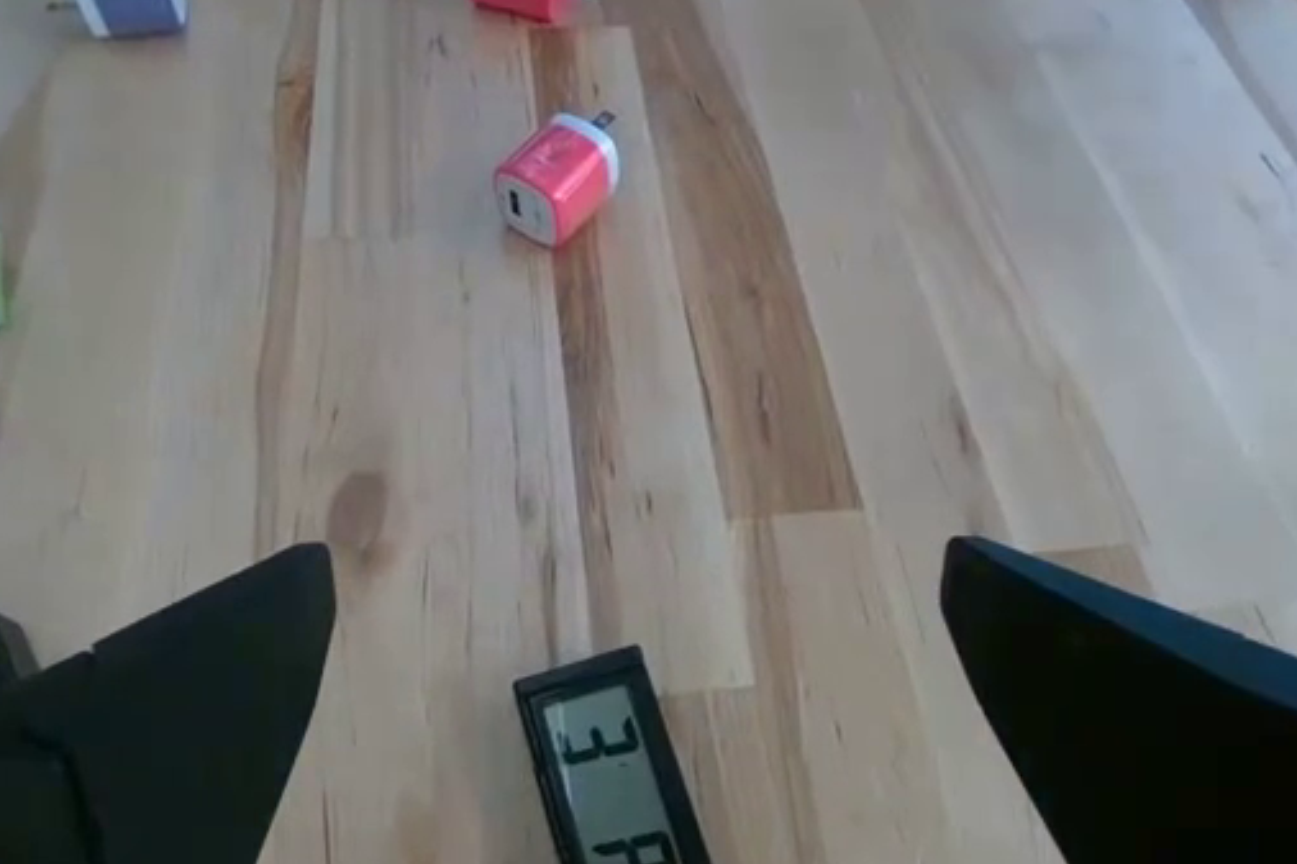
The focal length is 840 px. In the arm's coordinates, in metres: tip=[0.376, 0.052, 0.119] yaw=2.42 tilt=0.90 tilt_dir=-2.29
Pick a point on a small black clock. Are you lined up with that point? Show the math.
Small black clock: at (626, 834)
Spot straight below the gripper: (622, 740)
Offset right in the picture ≈ 0.001 m
Offset up in the picture ≈ -0.021 m
Picture right, in the arm's axes = (cos(yaw), sin(yaw)) = (cos(2.42), sin(2.42)) = (-0.751, 0.661)
Picture up, in the arm's axes = (-sin(yaw), cos(yaw)) = (-0.661, -0.751)
Move = offset right · picture right + offset up · picture up = 0.001 · (-0.751, 0.661) + (-0.021) · (-0.661, -0.751) = (0.013, 0.016) m
New position = tip + move = (0.376, 0.052) + (0.013, 0.016) = (0.389, 0.068) m
Distance to move = √(0.013² + 0.016²) = 0.021 m
Lined up (within 0.02 m)? 0.021 ≥ 0.02, so no
